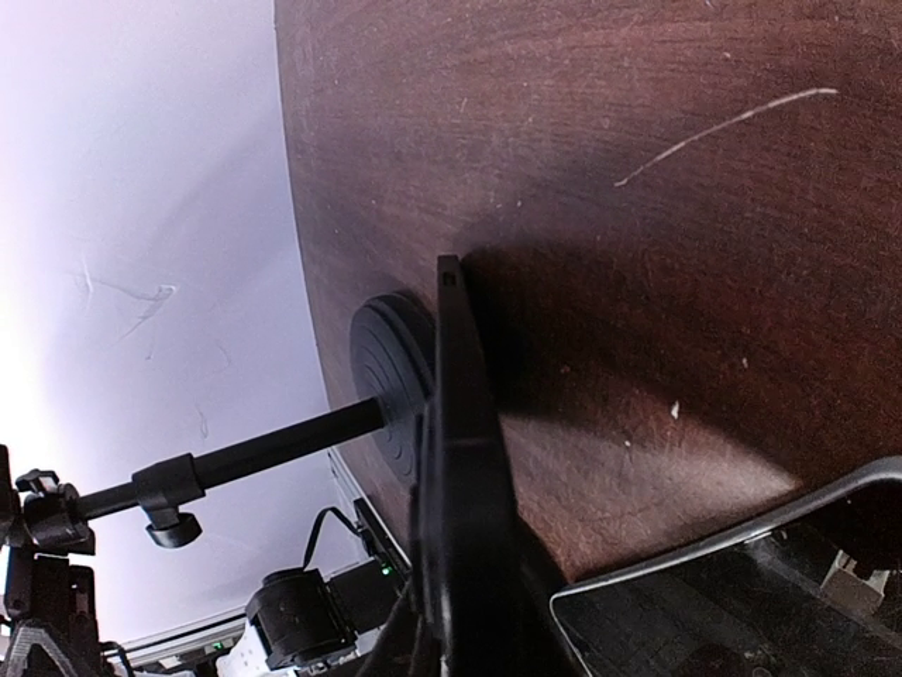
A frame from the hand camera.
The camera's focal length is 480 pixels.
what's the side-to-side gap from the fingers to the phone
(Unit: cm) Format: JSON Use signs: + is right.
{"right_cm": 7.0}
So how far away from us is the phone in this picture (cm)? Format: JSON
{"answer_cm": 7.5}
